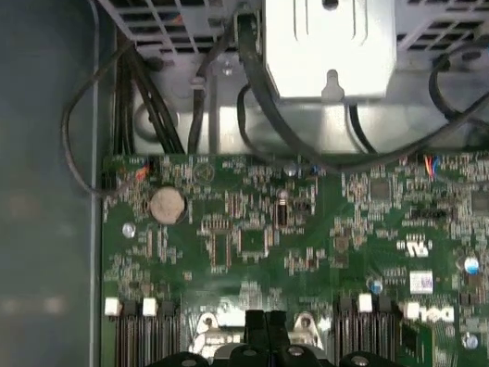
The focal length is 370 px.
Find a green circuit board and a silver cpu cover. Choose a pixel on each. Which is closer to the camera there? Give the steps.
Green circuit board: at (215, 237), depth ≈ 21.3 cm
Silver cpu cover: at (328, 6), depth ≈ 13.6 cm
Compare the depths: 13.6 < 21.3
Answer: silver cpu cover
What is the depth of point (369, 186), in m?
0.213
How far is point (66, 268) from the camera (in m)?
0.180
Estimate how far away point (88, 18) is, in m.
0.204
